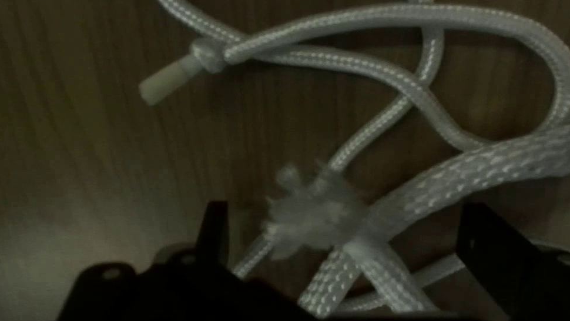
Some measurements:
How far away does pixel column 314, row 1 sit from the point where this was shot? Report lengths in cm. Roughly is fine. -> Its depth is about 14 cm.
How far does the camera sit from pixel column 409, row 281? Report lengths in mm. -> It's roughly 164 mm from the lens.
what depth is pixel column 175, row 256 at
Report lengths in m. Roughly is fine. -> Close to 0.11 m.
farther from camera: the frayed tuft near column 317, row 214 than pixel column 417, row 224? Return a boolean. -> False
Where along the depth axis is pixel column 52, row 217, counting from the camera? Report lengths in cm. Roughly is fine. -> Its depth is about 18 cm.
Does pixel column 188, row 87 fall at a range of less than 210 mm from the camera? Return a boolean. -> True
